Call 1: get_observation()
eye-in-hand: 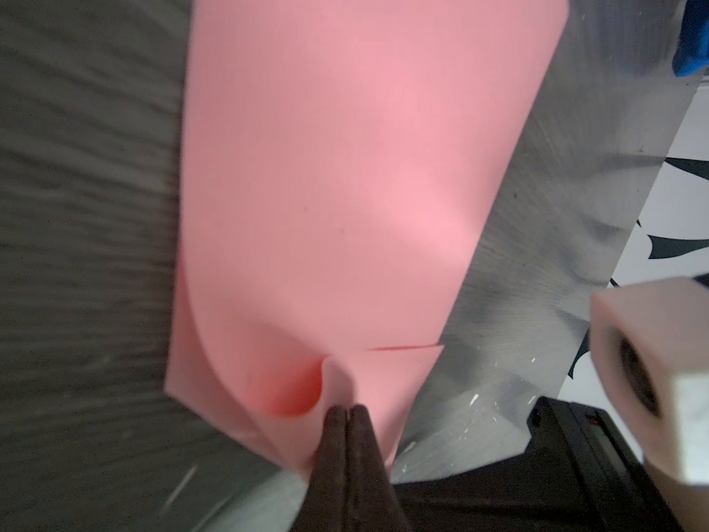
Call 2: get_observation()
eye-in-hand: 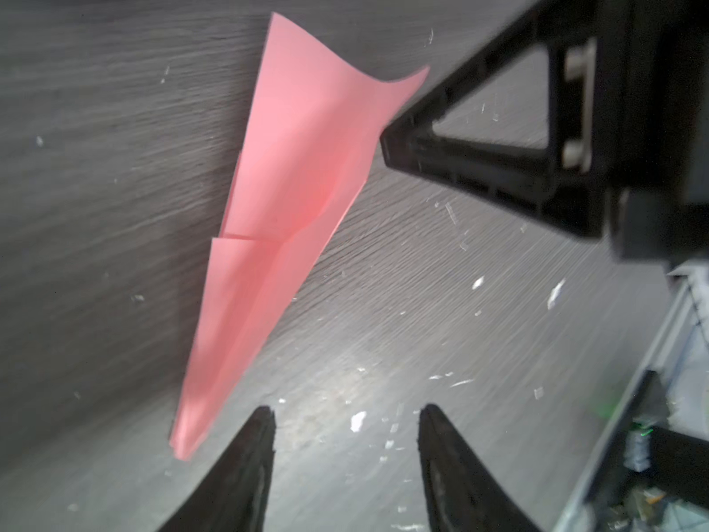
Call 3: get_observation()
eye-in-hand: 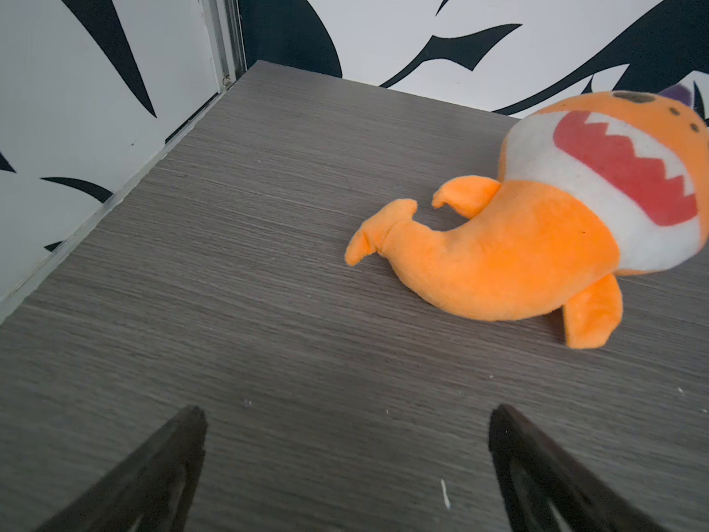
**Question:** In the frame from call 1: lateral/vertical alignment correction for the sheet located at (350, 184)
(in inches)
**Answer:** Adjust 0.1 in right and 2.8 in up.

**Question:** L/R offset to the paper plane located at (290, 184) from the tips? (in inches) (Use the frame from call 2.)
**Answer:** Best guess: 1.1 in left.

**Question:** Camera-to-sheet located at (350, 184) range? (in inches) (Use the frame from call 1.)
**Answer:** 2.6 in from the camera.

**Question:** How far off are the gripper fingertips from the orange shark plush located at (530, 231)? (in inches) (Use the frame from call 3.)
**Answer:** About 5.4 in.

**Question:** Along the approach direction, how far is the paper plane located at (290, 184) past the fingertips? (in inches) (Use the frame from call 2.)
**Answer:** About 4.2 in.

